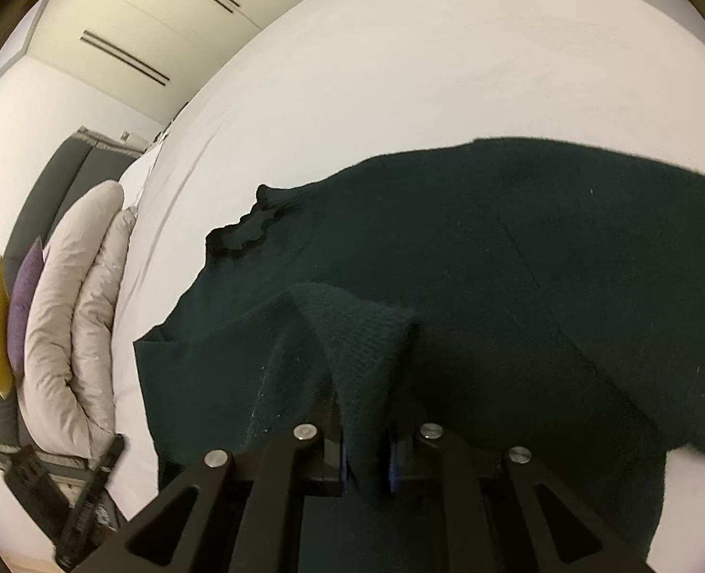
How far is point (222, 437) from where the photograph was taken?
0.662ft

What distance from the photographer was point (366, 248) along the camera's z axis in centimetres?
17.4

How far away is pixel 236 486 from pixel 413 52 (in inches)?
13.88

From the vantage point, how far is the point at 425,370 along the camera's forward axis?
12.7cm

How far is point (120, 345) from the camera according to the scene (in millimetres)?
554

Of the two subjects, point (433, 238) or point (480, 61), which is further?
point (480, 61)

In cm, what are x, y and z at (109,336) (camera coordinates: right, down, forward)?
(-72.9, 13.8, 65.0)

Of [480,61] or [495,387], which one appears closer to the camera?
[495,387]

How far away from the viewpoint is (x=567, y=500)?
4.2cm

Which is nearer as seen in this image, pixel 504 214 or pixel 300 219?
pixel 504 214

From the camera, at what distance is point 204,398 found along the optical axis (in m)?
0.224

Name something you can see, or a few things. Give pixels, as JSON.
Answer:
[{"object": "knit cloth", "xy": [361, 330]}]

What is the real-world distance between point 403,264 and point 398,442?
98 mm

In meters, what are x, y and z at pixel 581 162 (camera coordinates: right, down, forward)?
(0.120, -0.067, 0.110)

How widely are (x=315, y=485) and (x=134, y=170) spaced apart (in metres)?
1.663

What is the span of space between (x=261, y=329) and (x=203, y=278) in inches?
5.57

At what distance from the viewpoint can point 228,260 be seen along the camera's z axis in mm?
278

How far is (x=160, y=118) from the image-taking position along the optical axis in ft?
5.808
